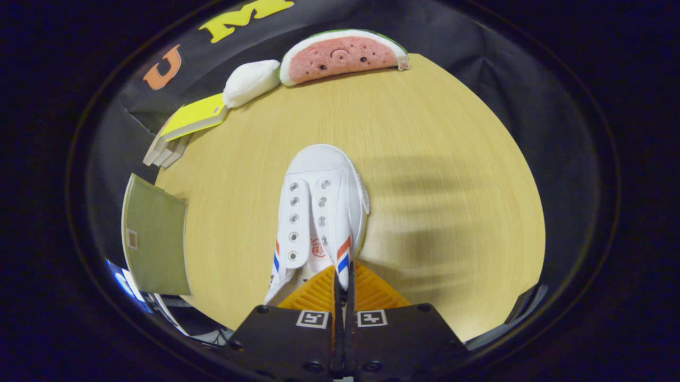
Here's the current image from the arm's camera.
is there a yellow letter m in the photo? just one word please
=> yes
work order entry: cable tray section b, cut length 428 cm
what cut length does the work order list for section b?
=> 428 cm
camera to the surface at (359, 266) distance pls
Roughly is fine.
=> 131 mm
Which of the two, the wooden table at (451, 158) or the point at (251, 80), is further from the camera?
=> The point at (251, 80)
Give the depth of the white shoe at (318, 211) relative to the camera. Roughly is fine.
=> 144 mm
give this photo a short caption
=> robot gripper at a table
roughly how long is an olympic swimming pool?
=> an olympic swimming pool is 50 metres long.
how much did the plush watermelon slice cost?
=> i can't tell its price from the photo.
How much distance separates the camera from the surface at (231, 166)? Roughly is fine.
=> 252 mm
